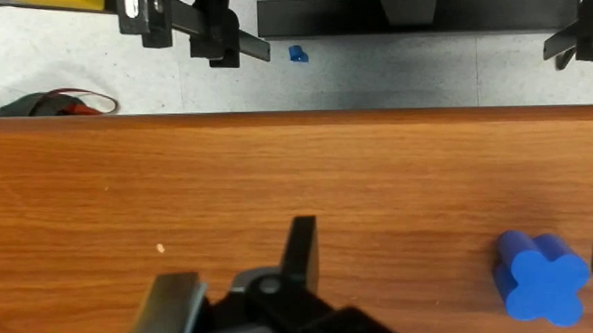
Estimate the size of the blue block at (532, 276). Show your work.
True span ≈ 4.9 cm
Endpoints: (494, 271), (585, 284)
Span in pixels = √((585 - 494)² + (284 - 271)²) = 92 px
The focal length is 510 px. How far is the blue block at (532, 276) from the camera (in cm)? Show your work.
Depth = focal length · true span / span in pixels = 510 · 4.9 / 92 = 27.2 cm
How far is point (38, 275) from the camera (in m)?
0.317
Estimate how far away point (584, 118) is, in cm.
27.8
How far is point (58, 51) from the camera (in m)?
1.069
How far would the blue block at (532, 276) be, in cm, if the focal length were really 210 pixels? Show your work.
Depth = focal length · true span / span in pixels = 210 · 4.9 / 92 = 11.2 cm
